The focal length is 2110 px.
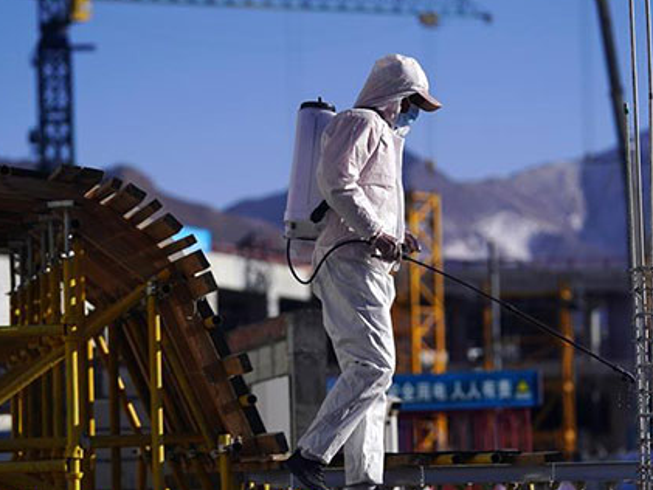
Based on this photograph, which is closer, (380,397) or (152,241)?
(380,397)

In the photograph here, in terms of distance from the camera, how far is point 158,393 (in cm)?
1760

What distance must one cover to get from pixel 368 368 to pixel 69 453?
583 cm

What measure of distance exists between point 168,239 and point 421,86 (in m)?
5.40

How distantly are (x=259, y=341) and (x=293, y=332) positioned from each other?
7.46 ft

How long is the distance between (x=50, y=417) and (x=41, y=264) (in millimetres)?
1708

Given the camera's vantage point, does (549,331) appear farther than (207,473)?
No

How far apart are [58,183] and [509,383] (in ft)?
161

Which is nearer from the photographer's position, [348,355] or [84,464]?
[348,355]

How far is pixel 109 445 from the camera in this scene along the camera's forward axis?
18.4 m

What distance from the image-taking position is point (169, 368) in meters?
18.6

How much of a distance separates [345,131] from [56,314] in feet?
21.7

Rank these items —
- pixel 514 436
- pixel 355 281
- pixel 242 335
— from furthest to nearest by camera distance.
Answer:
pixel 514 436 > pixel 242 335 > pixel 355 281

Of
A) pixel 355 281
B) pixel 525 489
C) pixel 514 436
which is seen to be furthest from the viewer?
pixel 514 436

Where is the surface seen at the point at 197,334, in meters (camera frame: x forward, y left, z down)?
(17.68, 1.08, 0.75)

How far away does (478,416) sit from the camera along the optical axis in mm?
67455

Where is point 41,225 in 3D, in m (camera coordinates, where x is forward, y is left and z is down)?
(18.40, 2.48, -0.17)

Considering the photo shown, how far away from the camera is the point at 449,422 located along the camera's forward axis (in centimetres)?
6802

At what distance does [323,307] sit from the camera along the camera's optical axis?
12285mm

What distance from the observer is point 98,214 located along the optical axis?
17.6 metres

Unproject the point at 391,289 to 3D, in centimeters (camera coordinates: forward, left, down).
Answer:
(1233, -38, 26)

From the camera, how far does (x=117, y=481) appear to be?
2023 centimetres

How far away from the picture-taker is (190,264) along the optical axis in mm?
17508
